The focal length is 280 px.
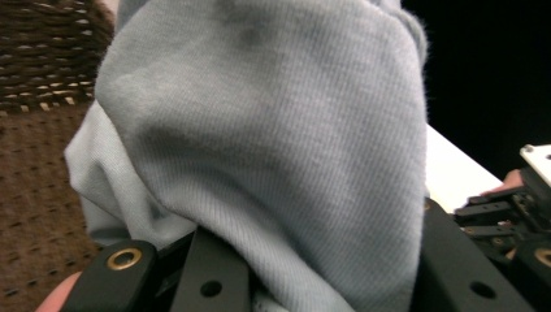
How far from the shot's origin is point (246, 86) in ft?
0.20

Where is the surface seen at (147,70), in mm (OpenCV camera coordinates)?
(-32, -21, 69)

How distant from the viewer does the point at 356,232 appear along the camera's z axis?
0.06 metres

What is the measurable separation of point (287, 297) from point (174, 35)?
0.215ft

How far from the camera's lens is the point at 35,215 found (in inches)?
9.19

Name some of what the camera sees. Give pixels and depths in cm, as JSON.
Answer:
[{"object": "garment", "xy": [273, 150], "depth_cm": 5.8}]

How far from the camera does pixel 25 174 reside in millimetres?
251

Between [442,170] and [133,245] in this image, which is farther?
[442,170]

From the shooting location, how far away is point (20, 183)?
0.24m

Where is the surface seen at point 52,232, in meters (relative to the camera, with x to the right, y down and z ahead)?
(-0.184, 0.062, 0.230)

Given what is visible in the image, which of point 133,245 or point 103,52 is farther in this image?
point 103,52

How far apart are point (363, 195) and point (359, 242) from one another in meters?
0.01

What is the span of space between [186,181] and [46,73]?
0.32 meters

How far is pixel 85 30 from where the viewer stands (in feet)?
0.94

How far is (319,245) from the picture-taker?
0.06 meters

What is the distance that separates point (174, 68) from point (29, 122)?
1.030 ft

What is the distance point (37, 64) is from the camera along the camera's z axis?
0.28 m
